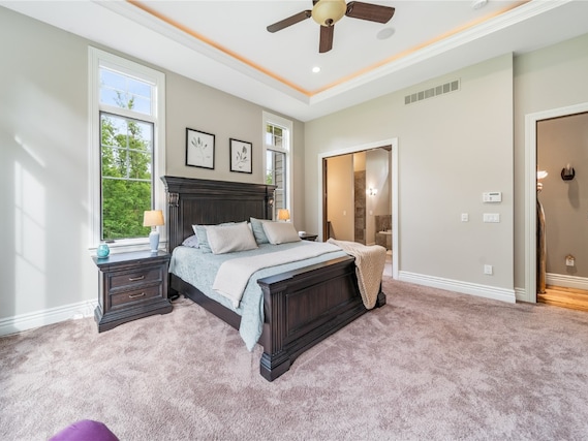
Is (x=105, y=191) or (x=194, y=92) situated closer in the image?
(x=105, y=191)

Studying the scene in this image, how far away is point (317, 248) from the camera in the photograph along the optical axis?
9.91 feet

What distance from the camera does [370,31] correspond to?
3.04 metres

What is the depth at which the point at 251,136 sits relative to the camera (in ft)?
14.8

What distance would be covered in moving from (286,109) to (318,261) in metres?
3.52

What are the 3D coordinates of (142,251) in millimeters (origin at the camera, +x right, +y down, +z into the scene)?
(-1894, 383, 3036)

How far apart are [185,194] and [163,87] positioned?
148cm

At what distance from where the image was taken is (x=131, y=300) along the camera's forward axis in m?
2.61

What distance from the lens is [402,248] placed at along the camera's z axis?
13.9ft

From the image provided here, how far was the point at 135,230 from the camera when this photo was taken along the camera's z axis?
3206 mm

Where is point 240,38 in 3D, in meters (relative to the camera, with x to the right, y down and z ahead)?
(-0.68, -2.26, 3.11)

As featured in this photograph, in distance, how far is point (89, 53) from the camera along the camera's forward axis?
2.75 meters

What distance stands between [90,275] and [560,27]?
19.2 ft

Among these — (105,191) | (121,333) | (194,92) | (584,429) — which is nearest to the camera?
(584,429)

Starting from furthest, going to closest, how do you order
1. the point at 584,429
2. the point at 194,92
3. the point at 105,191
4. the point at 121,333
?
the point at 194,92
the point at 105,191
the point at 121,333
the point at 584,429

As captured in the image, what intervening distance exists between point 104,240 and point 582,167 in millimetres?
6576

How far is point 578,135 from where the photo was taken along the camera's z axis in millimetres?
3957

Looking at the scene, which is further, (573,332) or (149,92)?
(149,92)

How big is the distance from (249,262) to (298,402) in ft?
3.63

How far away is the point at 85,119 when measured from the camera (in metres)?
2.72

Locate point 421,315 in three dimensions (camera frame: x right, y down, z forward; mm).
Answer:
(1389, 1049, 2889)

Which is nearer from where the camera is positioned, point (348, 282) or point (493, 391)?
point (493, 391)

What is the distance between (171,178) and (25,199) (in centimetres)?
141
